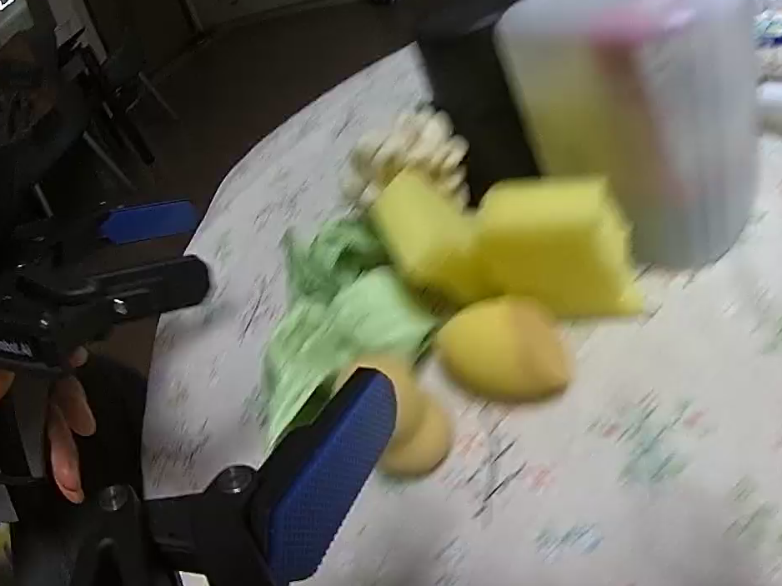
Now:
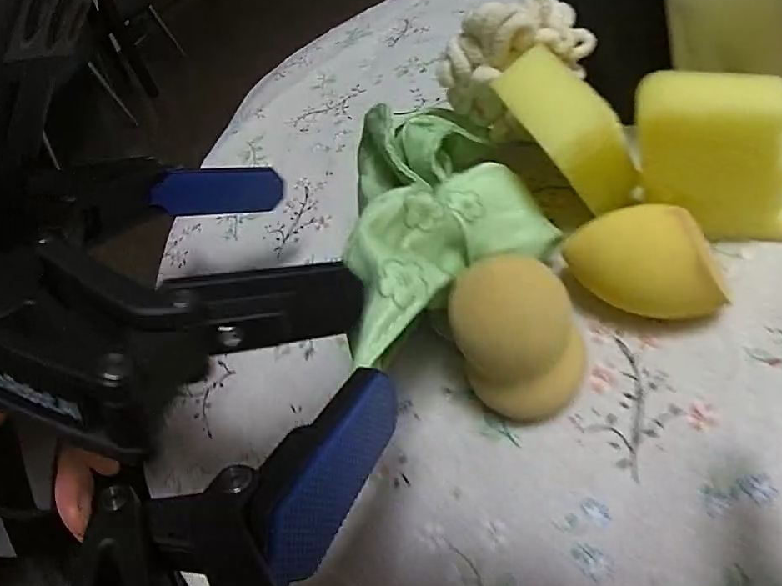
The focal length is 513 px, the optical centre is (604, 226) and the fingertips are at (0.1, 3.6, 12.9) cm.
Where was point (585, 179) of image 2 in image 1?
[446, 281]
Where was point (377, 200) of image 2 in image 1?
[291, 308]
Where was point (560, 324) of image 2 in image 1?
[415, 408]
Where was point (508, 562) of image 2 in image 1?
[392, 584]
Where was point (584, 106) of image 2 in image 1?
[433, 226]
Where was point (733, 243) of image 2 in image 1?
[588, 324]
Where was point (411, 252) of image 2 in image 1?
[308, 352]
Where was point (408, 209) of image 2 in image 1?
[304, 322]
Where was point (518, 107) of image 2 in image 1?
[388, 228]
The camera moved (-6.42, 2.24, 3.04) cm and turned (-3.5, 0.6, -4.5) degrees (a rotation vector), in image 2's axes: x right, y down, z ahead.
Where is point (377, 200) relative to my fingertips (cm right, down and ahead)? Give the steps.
In image 1: (291, 308)
Lens distortion: too large to triangulate
Depth by eye ~ 14.0 cm
Right of the camera ~ -6.7 cm
Down from the camera ~ -0.8 cm
From the fingertips = (right, down, depth) - fingertips = (-6.7, -0.8, 14.0) - (0.1, 3.6, 12.9) = (-6.8, -4.4, 1.1) cm
Would closing now pinch that exact spot? no
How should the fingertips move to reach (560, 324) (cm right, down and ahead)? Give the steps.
In image 1: (415, 408)
Lens distortion: too large to triangulate
Depth by eye ~ 13.9 cm
Right of the camera = (x - centre x) * depth / focal length = (560 - 604) * 13.9 / 513 = -1.2 cm
Down from the camera = (y - centre y) * depth / focal length = (324 - 226) * 13.9 / 513 = 2.7 cm
From the fingertips = (right, down, depth) - fingertips = (-1.2, 2.7, 13.9) - (0.1, 3.6, 12.9) = (-1.3, -0.9, 1.0) cm
Would closing now pinch that exact spot? maybe
